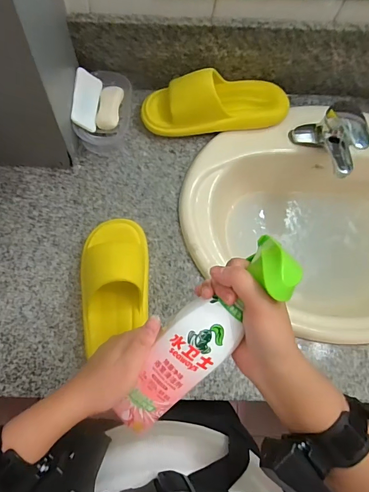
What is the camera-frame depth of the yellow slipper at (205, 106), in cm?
67.4
